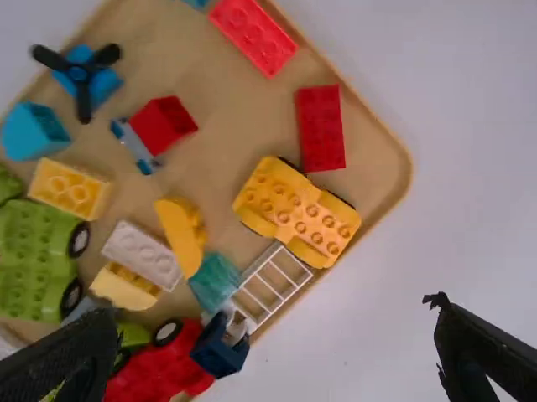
If the box drawn around the yellow curved block seen at 181,234 is expanded until it covers the propeller block seen at 87,74 too, which vertical edge of the box stays where it was, the left or right one?
right
Would moving the gripper left in the camera's view bring it closer to the pale yellow block seen at 127,286?
yes
Which way does the propeller block seen at 87,74 travel if it's shoved inward, toward the photo's middle, left or right?
right
In image coordinates where y increases downward, which object has the smaller y value: the propeller block seen at 87,74 or the pale yellow block seen at 127,286?
the propeller block
Turning the picture a quarter turn counterclockwise, is the yellow brick seen at 70,188 then above or below the yellow curved block seen at 181,234?
below
